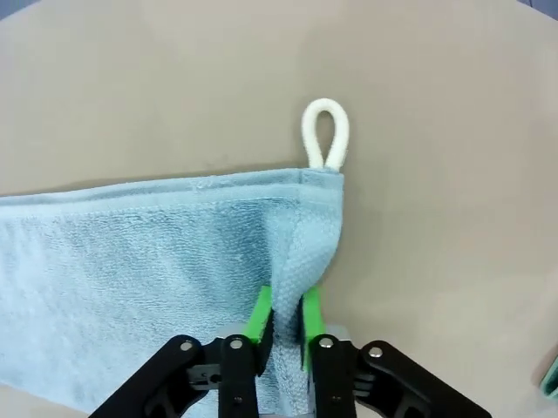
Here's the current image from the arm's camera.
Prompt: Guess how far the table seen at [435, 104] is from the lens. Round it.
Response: Roughly 13 cm.

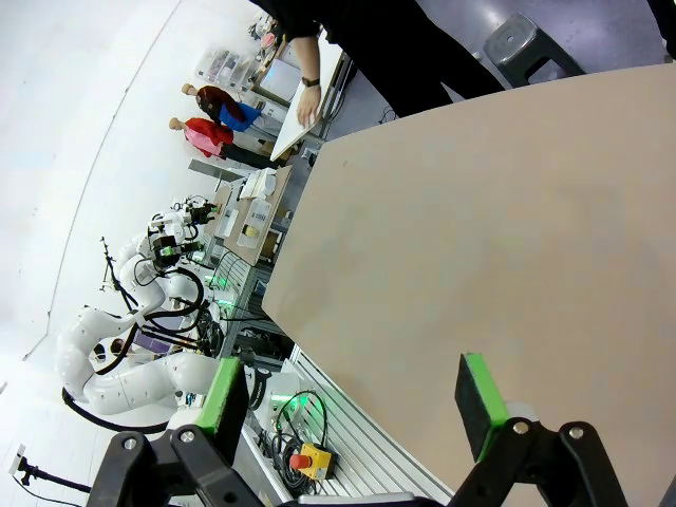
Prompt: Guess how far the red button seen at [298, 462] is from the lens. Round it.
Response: Roughly 81 cm.

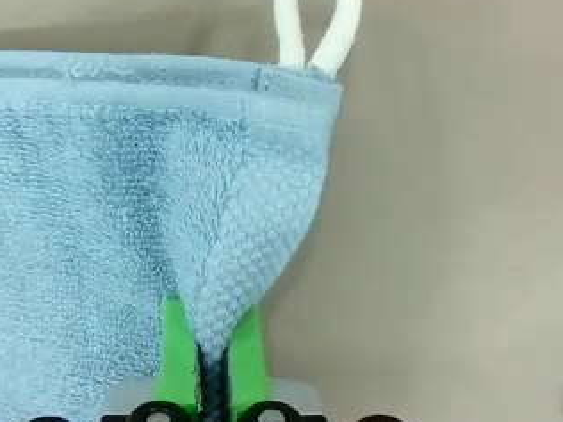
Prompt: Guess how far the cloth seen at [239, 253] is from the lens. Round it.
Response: Roughly 13 cm.

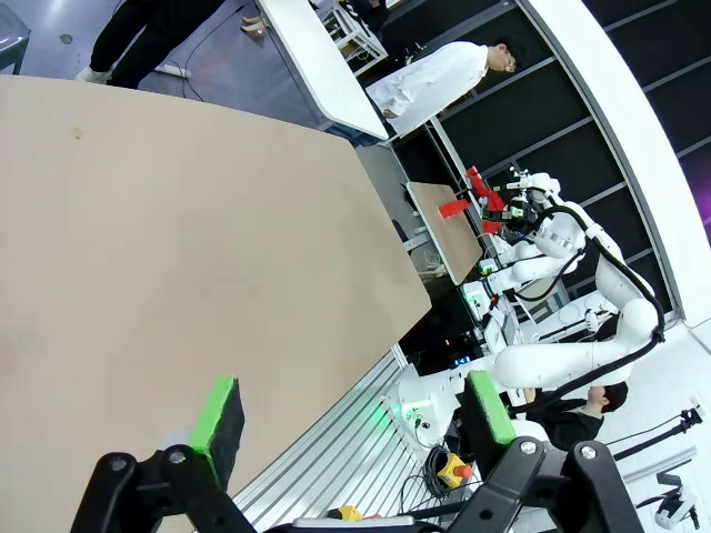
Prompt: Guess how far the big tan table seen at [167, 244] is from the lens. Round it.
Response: Roughly 49 cm.

